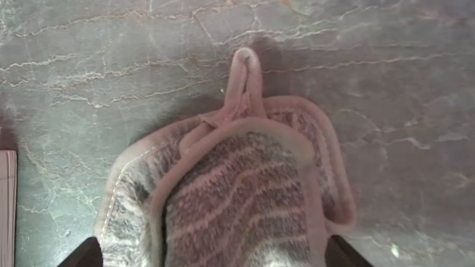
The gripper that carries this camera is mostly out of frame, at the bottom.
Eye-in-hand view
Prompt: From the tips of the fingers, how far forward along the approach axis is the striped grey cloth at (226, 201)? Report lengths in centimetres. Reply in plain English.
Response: Along the gripper's pointing direction, the striped grey cloth at (226, 201) lies ahead of the fingertips by 2.0 centimetres.

